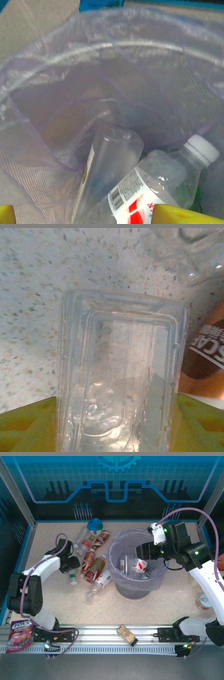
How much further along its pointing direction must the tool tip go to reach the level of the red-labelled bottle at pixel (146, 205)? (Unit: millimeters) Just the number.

96

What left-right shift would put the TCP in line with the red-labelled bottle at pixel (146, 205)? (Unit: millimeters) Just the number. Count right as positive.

65

